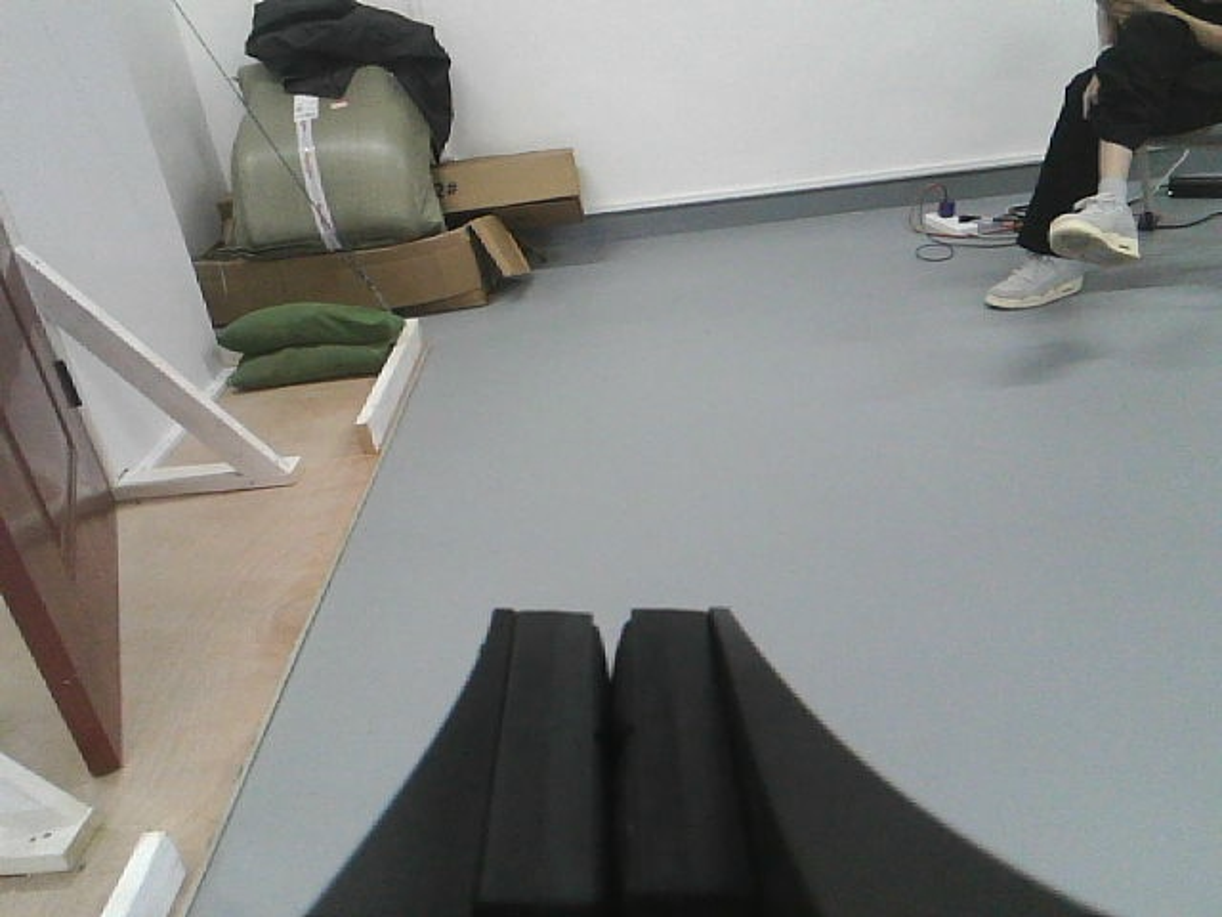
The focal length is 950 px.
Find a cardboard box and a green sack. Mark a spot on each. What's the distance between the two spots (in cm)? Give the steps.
Cardboard box: pixel (531, 190), depth ≈ 306.8 cm
Green sack: pixel (270, 329), depth ≈ 250.4 cm
Offset in the image plane ≈ 81.9 cm
Depth offset = 306.8 − 250.4 = 56.4 cm
Straight-line distance = √(offset in the image plane² + depth offset²) = √(81.9² + 56.4²) = 99.4 cm
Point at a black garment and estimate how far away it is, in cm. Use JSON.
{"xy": [312, 42], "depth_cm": 285.5}
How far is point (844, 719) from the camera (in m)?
1.297
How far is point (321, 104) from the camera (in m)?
2.863
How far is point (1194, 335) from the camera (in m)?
2.226
